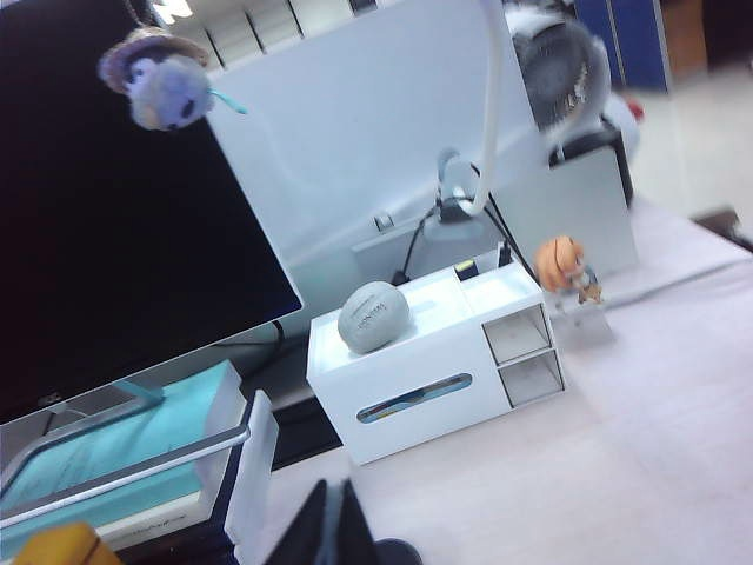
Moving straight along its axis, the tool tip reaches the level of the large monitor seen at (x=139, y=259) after 346 mm.
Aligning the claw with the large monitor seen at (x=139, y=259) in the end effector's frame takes 213 mm to the left and 149 mm down.
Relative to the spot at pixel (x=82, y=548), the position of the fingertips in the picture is higher.
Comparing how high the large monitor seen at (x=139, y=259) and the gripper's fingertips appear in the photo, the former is higher.
